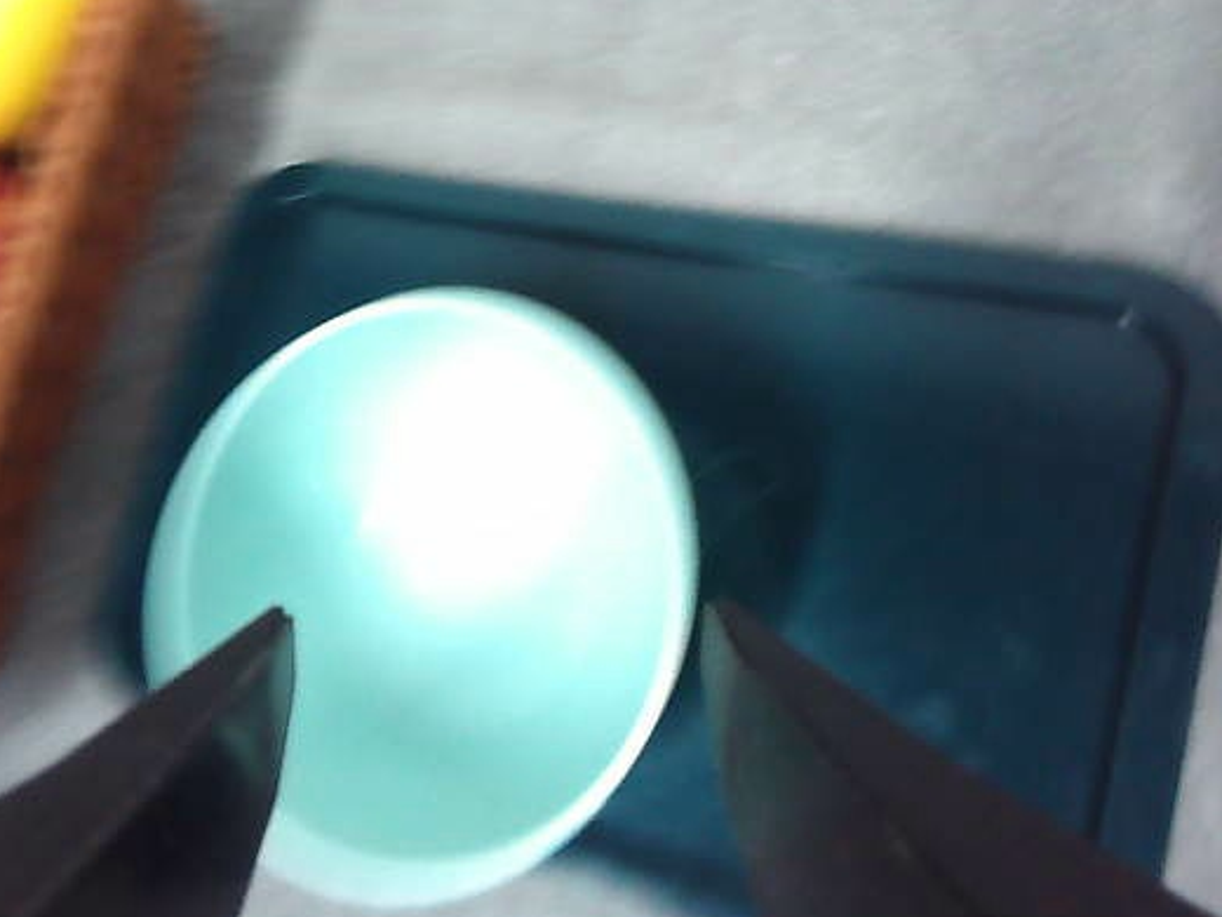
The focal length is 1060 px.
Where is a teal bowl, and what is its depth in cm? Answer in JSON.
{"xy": [445, 476], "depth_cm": 28.0}
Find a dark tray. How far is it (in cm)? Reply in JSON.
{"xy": [957, 447], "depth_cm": 24.2}
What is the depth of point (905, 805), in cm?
7.9
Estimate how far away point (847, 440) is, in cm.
25.2
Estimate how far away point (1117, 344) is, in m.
0.235
